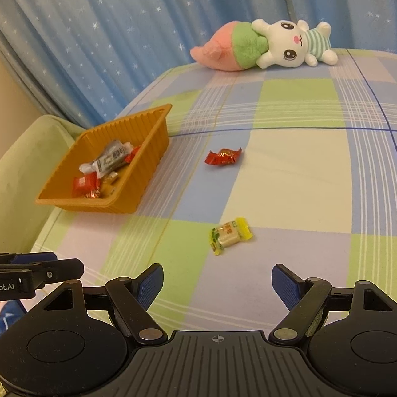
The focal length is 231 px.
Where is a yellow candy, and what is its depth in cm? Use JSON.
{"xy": [230, 235], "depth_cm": 24.2}
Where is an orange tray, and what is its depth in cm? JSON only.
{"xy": [144, 181], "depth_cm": 33.9}
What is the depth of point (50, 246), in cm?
36.6
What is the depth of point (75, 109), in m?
1.08
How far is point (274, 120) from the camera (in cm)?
34.2
